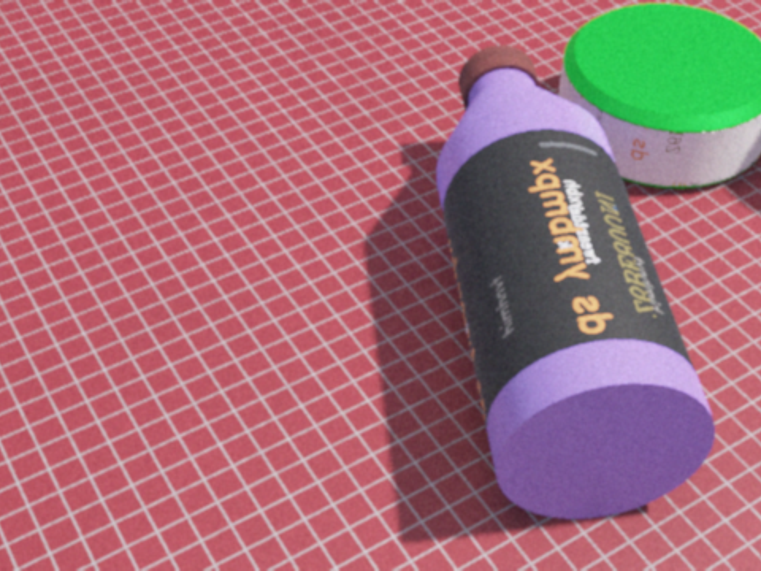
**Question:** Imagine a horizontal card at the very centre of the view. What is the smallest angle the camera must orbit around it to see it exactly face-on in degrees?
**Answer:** 45

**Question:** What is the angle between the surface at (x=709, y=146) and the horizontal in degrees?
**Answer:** 90

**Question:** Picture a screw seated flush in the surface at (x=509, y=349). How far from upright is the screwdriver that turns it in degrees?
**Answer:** 51

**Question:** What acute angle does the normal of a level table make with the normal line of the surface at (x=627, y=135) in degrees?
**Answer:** 90

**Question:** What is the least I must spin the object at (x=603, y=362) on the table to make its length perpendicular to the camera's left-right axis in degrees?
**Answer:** 4

